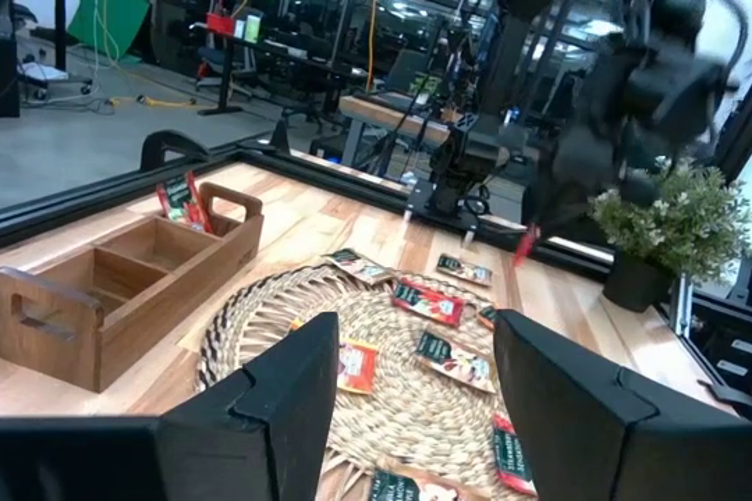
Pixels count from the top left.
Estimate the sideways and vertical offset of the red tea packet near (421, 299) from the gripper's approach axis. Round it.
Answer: Move the gripper 3 cm right and 16 cm down.
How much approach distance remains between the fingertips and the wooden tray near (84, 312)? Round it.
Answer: Roughly 13 cm ahead of the tips.
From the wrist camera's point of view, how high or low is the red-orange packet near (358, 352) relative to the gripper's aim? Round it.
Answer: It's 15 cm down.
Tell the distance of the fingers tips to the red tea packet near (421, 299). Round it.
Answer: I estimate 38 cm.
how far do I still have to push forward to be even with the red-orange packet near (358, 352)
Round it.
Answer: About 23 cm along the axis.
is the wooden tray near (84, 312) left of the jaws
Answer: yes
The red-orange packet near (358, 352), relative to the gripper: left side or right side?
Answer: I'm going with left.
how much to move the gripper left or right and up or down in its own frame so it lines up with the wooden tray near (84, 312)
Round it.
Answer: The in-plane displacement from the gripper axis to the wooden tray near (84, 312) amounts to 18 cm left and 6 cm down.
